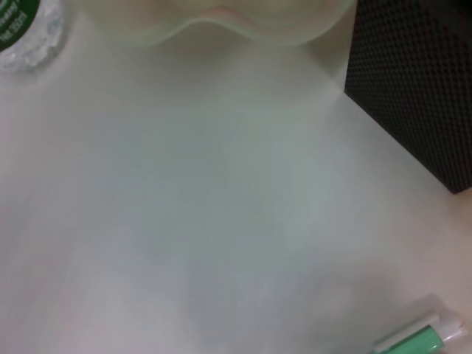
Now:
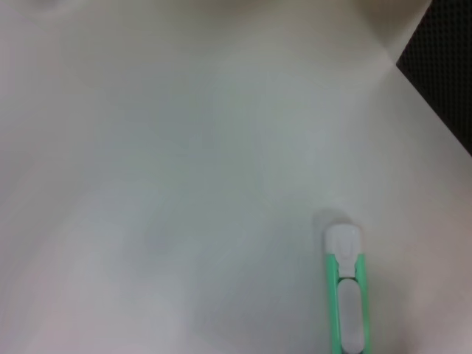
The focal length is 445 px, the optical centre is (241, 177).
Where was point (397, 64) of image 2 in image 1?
[344, 90]
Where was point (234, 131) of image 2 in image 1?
[207, 170]
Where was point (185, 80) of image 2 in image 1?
[158, 130]
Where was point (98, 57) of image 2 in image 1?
[79, 119]
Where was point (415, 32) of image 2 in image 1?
[348, 65]
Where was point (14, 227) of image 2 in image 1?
[21, 282]
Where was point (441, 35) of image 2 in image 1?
[366, 66]
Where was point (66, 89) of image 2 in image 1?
[53, 152]
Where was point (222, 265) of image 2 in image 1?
[209, 295]
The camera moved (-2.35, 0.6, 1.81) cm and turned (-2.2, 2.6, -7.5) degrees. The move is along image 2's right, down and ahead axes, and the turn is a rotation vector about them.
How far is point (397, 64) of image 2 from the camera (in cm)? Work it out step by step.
Same point in image 1: (344, 90)
Lens distortion: small
Without the rotation = (344, 90) rotated by (2.2, -2.6, 7.5) degrees = (335, 86)
Shift in x = 335 − 397 = -62 px
Pixels from centre = 335 − 241 = 94 px
Depth = (focal length × move right − pixels from centre × move ahead) / shift = (445 × (-2.35) − 94 × 1.81) / (-62) = (-1045.75 − 170.14) / (-62) = -1215.89 / (-62) = 19.6 cm
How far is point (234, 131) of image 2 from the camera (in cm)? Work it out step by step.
Same point in image 1: (207, 170)
Lens distortion: small
Without the rotation = (207, 170) rotated by (2.2, -2.6, 7.5) degrees = (189, 147)
Shift in x = 189 − 234 = -45 px
Pixels from centre = 189 − 241 = -52 px
Depth = (focal length × move right − pixels from centre × move ahead) / shift = (445 × (-2.35) − (-52) × 1.81) / (-45) = (-1045.75 − (-94.12)) / (-45) = -951.63 / (-45) = 21.1 cm
